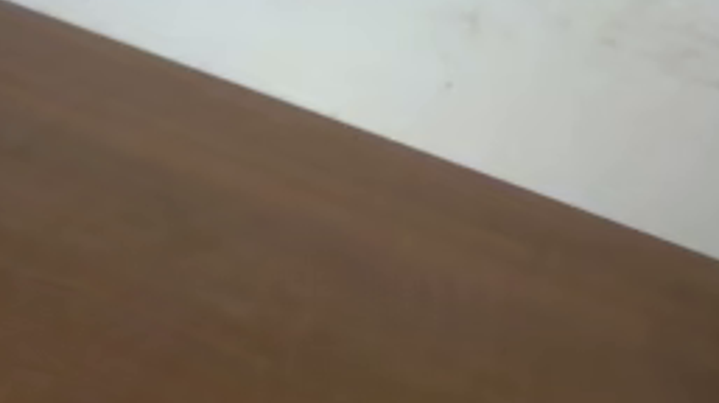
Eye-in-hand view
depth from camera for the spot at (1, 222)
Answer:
437mm
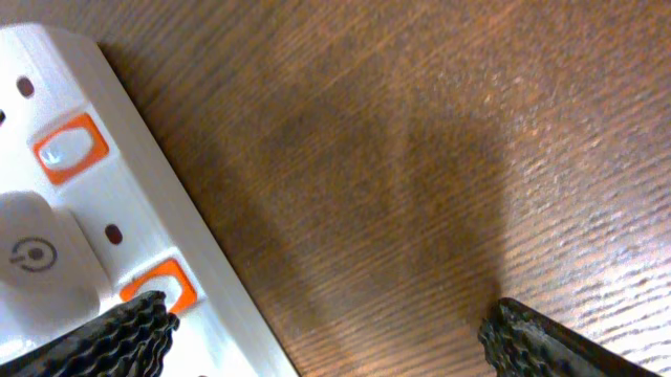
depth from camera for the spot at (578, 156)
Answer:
85mm
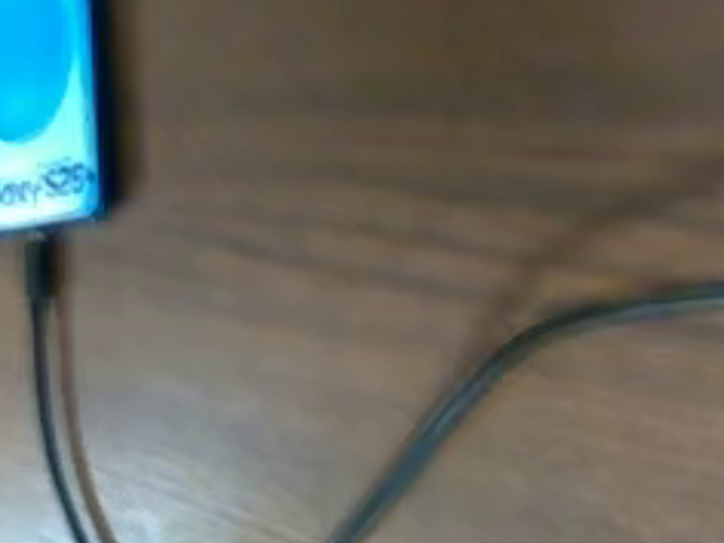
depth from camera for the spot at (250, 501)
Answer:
264mm
